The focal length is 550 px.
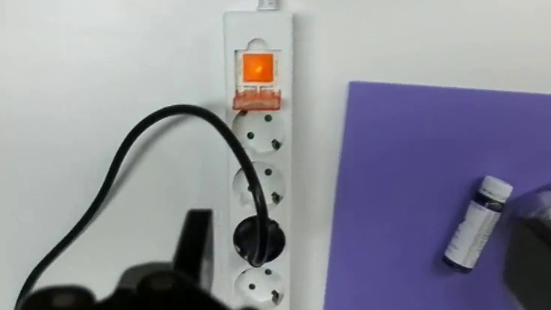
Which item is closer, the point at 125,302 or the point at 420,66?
the point at 125,302

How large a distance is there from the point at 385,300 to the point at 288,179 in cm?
14.1

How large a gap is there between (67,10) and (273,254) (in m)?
0.24

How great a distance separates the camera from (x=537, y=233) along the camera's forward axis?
0.481 ft

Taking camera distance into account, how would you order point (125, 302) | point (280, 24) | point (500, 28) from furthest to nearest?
point (500, 28) > point (280, 24) > point (125, 302)

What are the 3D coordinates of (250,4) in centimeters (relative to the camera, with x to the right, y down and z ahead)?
(-1.9, -11.3, 41.5)

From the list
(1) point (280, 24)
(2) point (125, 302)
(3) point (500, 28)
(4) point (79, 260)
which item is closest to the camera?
(2) point (125, 302)

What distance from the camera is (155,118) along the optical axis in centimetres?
39.8

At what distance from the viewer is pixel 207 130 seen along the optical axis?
43.8 centimetres

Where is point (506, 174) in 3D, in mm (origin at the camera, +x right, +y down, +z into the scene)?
(183, 16, 442)

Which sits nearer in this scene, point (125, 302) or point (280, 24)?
point (125, 302)

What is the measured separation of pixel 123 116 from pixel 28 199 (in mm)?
110

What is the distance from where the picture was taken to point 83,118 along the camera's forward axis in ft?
1.44

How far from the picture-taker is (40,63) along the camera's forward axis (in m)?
0.43

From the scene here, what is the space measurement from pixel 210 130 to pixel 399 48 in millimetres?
159

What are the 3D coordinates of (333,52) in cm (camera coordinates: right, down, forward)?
(4.4, -7.8, 42.4)

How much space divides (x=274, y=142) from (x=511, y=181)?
0.19m

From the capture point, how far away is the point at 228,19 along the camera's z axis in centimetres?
38.1

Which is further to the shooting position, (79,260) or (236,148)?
(79,260)

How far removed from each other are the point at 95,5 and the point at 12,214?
188mm

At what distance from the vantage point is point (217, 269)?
0.45m

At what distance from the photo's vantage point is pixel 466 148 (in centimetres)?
43.8

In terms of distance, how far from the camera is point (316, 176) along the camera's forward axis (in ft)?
1.46
